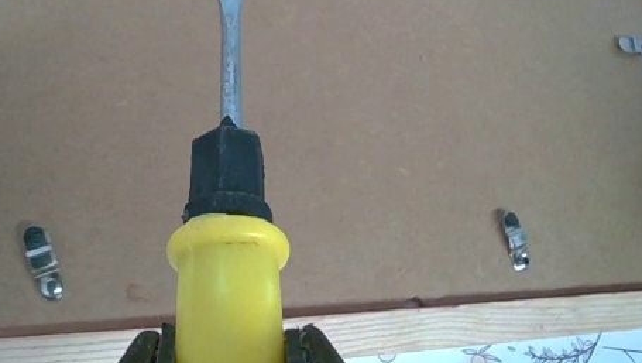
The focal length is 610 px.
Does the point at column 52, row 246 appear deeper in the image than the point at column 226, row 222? yep
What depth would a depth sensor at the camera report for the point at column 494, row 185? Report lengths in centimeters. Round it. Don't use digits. twenty-eight centimetres
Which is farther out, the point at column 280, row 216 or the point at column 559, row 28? the point at column 559, row 28
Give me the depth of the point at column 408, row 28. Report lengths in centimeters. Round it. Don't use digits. twenty-eight centimetres
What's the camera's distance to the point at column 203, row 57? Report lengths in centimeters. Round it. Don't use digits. twenty-three centimetres
